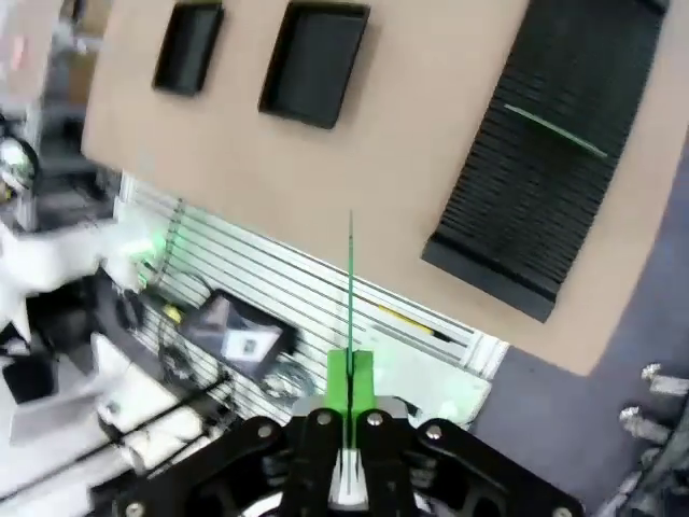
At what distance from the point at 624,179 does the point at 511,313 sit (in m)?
0.24

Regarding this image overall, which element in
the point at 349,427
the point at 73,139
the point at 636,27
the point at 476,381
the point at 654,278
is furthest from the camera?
the point at 73,139

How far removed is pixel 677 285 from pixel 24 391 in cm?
378.3

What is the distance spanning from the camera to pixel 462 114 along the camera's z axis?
0.46 m

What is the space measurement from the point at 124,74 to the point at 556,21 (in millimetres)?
859

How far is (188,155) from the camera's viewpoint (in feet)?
2.18

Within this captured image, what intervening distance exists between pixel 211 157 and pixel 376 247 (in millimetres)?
342

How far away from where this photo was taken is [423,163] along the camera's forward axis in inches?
19.56

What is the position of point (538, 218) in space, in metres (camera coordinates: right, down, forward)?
(0.238, -0.061, 0.429)

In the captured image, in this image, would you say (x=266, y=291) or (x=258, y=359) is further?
(x=266, y=291)

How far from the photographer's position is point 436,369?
2.230ft

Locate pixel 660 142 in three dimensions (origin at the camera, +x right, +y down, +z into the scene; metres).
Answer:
(0.404, -0.160, 0.353)

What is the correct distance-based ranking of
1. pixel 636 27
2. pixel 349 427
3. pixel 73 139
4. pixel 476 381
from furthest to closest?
1. pixel 73 139
2. pixel 476 381
3. pixel 636 27
4. pixel 349 427

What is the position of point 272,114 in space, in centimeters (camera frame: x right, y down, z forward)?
(-10.7, -22.9, 53.8)

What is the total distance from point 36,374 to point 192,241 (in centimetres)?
243.2

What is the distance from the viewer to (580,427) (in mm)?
1283

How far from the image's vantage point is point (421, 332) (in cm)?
69.3

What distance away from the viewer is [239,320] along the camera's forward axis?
82.5 cm

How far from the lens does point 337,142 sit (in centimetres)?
54.1

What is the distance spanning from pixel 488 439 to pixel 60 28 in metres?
3.20

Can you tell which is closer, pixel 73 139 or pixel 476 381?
pixel 476 381

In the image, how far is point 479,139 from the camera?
0.44 metres

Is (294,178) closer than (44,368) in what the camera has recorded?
Yes
